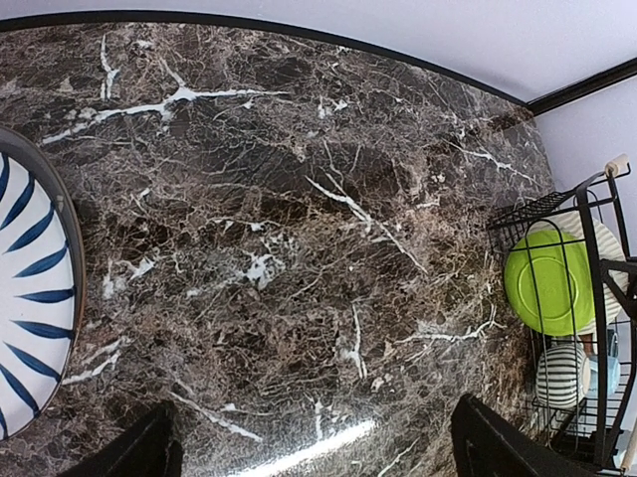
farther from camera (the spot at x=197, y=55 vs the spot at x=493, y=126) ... The spot at x=493, y=126.
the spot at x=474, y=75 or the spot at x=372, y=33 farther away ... The spot at x=474, y=75.
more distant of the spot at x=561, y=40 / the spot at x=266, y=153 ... The spot at x=561, y=40.
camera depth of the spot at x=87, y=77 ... 21.8 cm.
